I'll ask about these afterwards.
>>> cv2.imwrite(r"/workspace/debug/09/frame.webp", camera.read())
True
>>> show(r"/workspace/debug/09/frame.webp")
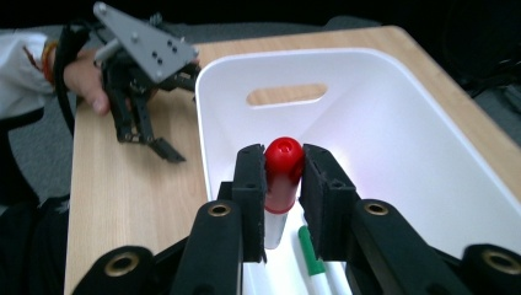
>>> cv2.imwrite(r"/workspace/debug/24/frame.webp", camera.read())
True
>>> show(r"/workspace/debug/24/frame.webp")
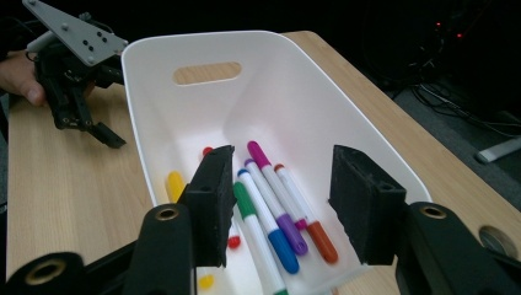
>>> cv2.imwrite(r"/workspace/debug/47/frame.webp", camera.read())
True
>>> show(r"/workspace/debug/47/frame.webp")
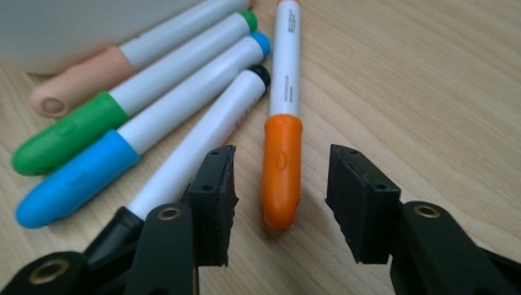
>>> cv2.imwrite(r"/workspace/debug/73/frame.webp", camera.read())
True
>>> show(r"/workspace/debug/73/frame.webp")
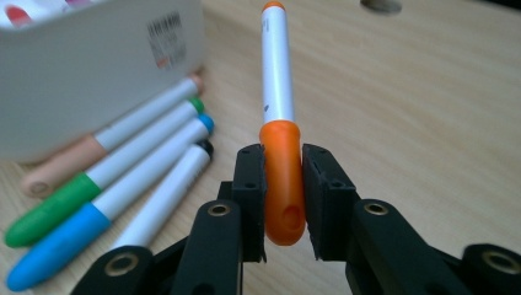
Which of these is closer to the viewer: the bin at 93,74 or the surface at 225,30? The bin at 93,74.
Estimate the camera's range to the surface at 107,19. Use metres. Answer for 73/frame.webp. 0.140 m.
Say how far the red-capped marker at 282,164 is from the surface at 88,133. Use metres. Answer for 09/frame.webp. 0.316 m.
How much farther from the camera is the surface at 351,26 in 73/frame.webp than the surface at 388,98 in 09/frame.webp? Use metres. 0.040 m.
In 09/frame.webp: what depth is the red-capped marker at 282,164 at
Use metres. 0.096 m.
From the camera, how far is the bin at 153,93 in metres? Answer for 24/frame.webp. 0.291 m.
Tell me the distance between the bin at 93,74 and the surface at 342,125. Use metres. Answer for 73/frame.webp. 0.167 m.
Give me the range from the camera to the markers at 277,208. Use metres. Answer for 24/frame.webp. 0.299 m.
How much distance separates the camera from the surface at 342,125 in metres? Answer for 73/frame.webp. 0.201 m.
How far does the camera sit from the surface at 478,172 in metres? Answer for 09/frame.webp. 0.178 m.
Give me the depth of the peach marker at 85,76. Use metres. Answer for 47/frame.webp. 0.124 m.
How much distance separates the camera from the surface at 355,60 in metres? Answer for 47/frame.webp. 0.152 m.
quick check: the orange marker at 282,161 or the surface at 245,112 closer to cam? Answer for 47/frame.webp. The orange marker at 282,161.
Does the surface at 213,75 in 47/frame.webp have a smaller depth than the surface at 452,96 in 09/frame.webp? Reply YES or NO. YES.
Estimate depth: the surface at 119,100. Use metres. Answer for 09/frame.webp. 0.258 m.
